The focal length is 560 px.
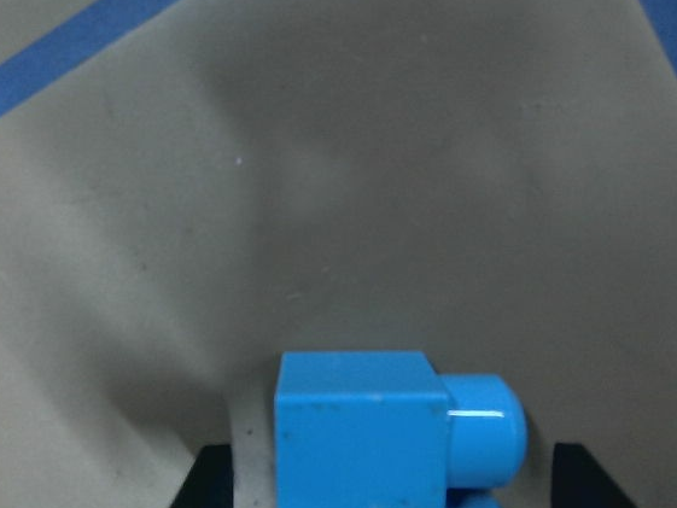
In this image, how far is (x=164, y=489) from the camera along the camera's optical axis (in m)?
0.153

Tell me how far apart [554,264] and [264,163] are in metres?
0.081

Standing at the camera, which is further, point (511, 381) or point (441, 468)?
point (511, 381)

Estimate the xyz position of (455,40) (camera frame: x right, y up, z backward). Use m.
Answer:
(0.029, 0.053, -0.139)

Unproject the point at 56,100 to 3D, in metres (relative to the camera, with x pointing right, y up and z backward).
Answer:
(-0.069, 0.037, -0.138)

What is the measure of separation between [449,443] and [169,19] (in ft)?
0.394

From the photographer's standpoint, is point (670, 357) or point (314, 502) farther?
point (670, 357)

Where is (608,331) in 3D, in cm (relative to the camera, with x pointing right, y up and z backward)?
(7.4, -2.1, -15.2)

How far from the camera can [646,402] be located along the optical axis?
0.508 ft

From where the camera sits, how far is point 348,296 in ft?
0.485

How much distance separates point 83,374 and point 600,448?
14.3 centimetres

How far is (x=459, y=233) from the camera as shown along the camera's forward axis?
0.146 meters

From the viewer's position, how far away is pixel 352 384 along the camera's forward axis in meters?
0.127

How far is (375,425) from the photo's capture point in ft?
0.400

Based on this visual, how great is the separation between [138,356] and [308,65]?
0.087m

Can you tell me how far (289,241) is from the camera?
0.145m

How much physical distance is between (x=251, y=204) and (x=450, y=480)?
0.083 m

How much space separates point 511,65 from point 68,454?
154 millimetres

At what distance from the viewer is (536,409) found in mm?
154

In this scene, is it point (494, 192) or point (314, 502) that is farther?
point (494, 192)

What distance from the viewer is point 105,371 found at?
0.485 feet
